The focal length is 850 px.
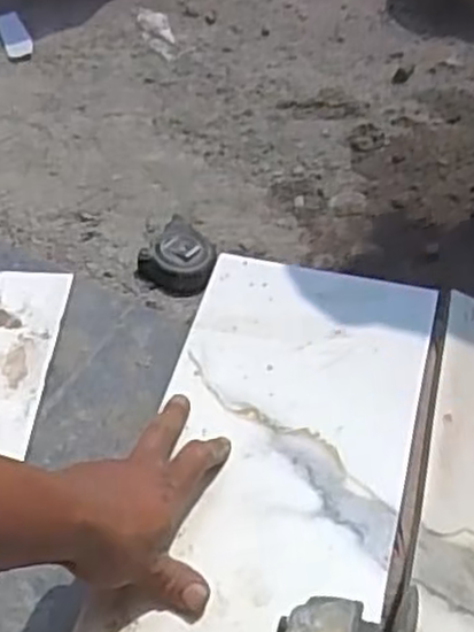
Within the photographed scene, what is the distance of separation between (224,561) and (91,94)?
0.78m

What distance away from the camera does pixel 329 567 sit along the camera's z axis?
21.31 inches

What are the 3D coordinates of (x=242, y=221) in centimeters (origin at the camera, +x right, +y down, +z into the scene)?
(0.7, -10.6, 95.6)

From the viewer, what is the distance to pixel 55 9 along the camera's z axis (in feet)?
4.53

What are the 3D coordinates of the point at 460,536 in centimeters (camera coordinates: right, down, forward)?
(15.1, 14.9, 56.4)

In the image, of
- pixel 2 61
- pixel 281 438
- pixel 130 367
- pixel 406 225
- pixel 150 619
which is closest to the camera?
pixel 150 619

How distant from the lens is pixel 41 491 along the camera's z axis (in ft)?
1.40

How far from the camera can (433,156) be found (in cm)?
100.5

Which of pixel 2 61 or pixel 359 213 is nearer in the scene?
pixel 359 213

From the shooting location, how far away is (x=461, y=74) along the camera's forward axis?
115.2cm

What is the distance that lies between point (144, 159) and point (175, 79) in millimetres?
208

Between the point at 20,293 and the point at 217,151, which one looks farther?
the point at 217,151

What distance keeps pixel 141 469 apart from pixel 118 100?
717 millimetres

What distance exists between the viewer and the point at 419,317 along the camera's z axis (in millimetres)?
662

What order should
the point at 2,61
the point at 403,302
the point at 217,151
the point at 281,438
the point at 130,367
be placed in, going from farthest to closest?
the point at 2,61, the point at 217,151, the point at 130,367, the point at 403,302, the point at 281,438

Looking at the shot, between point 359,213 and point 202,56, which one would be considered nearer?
point 359,213

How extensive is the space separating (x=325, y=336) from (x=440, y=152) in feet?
1.46

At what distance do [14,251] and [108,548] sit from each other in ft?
1.55

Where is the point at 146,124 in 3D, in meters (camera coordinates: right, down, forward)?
(-0.115, -0.243, 1.091)

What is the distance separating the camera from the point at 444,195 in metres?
0.95

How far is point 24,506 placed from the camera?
41.2 cm

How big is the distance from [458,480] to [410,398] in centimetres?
7.0

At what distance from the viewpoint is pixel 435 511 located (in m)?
0.57
